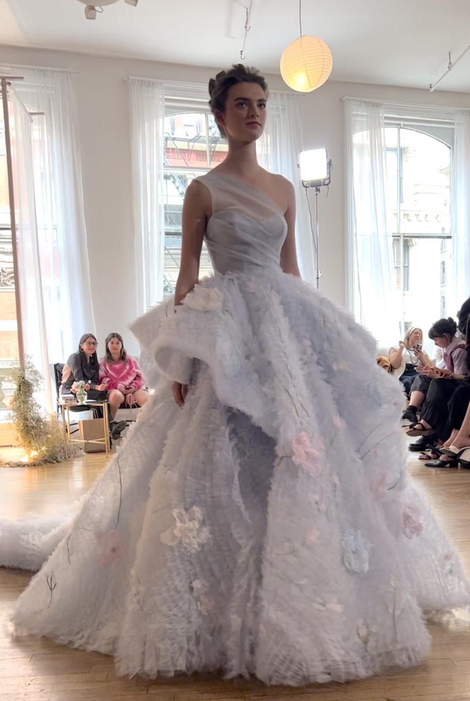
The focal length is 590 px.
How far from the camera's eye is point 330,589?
131 centimetres

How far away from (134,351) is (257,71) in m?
4.92

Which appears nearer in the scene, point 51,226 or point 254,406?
point 254,406

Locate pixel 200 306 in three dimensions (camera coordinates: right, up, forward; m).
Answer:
(-0.09, 0.11, 1.50)

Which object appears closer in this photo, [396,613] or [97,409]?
[396,613]

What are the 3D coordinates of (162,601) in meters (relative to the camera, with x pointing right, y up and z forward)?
(-0.17, -0.58, 1.35)

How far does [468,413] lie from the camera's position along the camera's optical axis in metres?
3.88

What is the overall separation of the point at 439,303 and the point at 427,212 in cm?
120

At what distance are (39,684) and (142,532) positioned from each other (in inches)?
17.2

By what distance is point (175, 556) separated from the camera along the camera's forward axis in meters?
1.38

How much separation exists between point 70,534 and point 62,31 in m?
5.50

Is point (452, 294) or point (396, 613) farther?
point (452, 294)

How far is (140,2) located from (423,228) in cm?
435

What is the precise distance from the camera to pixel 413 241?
25.0 ft

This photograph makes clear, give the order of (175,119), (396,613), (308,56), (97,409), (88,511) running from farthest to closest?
(175,119), (97,409), (308,56), (88,511), (396,613)

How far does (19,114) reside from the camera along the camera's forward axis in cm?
554

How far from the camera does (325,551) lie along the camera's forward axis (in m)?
1.33

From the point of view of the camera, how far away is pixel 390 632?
138 cm

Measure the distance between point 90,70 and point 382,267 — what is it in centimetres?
392

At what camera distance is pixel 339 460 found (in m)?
1.44

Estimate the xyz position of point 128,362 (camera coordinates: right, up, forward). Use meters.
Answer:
(-1.03, -0.11, 5.70)

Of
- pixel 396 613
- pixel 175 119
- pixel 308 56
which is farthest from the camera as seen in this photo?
pixel 175 119

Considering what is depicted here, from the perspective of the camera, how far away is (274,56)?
6.35m
